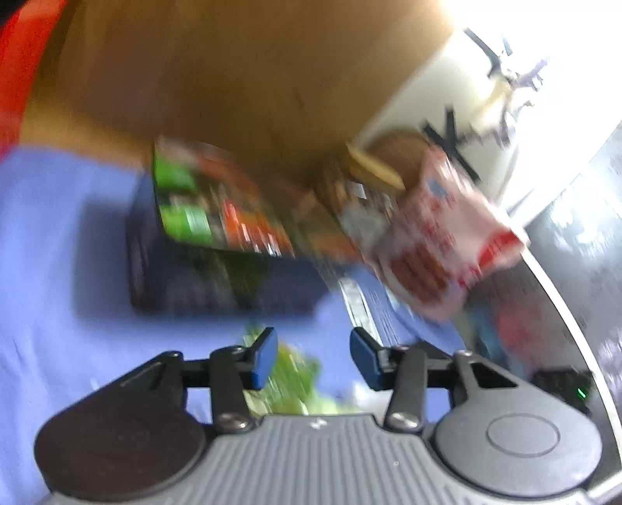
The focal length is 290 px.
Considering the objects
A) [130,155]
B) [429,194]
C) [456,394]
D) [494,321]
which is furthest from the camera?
[494,321]

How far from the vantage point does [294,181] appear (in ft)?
1.291

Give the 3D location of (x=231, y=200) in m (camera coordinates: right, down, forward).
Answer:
(-0.066, -0.051, 0.212)

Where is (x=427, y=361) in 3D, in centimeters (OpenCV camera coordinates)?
(3.8, 3.3, 9.3)

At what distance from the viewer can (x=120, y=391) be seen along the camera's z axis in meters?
0.060

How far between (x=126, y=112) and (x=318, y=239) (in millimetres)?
257

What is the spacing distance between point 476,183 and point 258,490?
2.040 ft

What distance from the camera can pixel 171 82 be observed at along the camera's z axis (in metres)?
0.231

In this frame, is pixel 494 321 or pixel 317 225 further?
pixel 494 321

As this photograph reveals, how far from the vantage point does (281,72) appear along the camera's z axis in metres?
0.265

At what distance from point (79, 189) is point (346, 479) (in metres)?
0.297

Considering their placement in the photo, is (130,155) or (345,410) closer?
(345,410)

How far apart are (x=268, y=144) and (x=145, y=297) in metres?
0.249

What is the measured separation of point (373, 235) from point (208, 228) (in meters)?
0.239

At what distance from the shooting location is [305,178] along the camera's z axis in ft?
1.303

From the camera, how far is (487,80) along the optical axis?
33.2cm

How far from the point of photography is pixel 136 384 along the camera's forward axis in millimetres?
69

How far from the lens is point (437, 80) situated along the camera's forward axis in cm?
32.2

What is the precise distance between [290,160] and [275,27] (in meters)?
0.181

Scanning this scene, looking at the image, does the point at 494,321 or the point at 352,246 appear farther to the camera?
the point at 494,321

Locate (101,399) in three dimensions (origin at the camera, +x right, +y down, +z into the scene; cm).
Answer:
(-5.7, 3.5, 5.5)

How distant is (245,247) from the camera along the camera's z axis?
179 mm

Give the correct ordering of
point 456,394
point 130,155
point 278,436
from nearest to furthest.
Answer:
point 278,436, point 456,394, point 130,155
